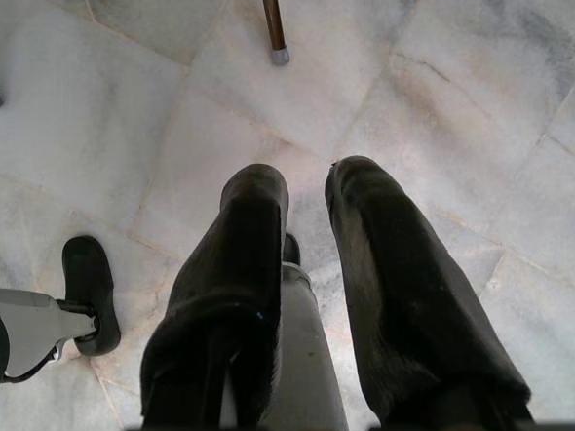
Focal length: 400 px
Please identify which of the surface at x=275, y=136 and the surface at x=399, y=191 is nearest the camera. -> Should be the surface at x=399, y=191.
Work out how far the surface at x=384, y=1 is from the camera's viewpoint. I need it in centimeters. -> Approximately 63.4 centimetres.
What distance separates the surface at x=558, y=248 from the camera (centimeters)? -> About 65.5 centimetres from the camera.
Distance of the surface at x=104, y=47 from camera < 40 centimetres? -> No.
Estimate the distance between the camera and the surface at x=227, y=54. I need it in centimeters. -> 64.3 centimetres.
